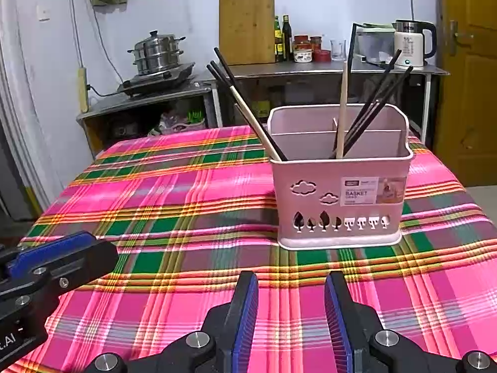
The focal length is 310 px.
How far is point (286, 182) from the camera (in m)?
0.310
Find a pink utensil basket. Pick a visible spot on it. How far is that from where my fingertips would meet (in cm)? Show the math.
Where the fingertips would meet: at (291, 289), depth ≈ 12.9 cm
Pink utensil basket: at (350, 201), depth ≈ 32.0 cm
Forward = object depth - fingertip depth = 32.0 - 12.9 = 19.1 cm
Right of the fingertips ≈ 6.3 cm
Down from the fingertips ≈ -4.0 cm
Straight-line distance = √(forward² + right² + down²) = √(19.1² + 6.3² + (-4.0)²) = 20.5 cm
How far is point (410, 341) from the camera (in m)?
0.077
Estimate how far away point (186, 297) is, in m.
0.301
